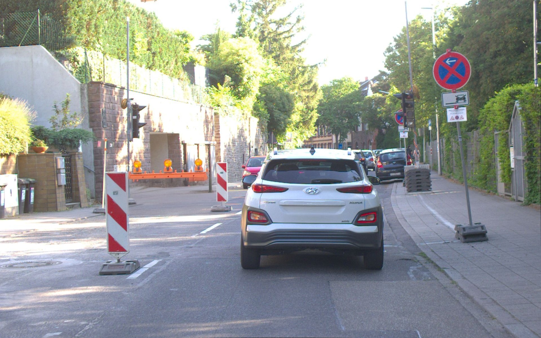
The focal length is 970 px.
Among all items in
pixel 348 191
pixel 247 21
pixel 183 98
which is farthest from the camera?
pixel 247 21

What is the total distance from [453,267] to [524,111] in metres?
11.2

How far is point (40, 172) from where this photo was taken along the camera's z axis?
2649cm

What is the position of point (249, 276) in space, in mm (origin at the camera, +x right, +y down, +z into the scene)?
(-236, 1338, 11695)

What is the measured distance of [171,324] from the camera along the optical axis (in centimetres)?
854

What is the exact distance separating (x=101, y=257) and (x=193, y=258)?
1.50 meters

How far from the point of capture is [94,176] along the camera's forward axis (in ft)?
101

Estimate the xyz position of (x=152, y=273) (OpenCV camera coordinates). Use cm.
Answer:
(-147, 135, 1219)

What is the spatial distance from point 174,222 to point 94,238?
12.7ft

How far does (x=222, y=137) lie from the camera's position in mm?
49001

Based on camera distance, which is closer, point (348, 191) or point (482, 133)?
point (348, 191)

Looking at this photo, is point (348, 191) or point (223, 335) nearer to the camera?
point (223, 335)

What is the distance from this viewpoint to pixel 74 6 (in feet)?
104

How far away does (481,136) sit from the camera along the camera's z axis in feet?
112

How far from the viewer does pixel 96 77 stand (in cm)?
3254

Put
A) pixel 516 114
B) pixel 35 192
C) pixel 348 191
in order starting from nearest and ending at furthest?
pixel 348 191, pixel 516 114, pixel 35 192

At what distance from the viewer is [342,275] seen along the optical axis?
11.8m

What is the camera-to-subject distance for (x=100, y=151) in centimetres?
3072

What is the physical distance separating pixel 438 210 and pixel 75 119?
12895mm

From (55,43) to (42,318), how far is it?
23814 millimetres

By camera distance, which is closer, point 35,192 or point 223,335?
point 223,335

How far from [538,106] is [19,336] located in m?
15.5

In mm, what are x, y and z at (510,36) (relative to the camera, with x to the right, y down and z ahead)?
(7484, -3963, 29830)
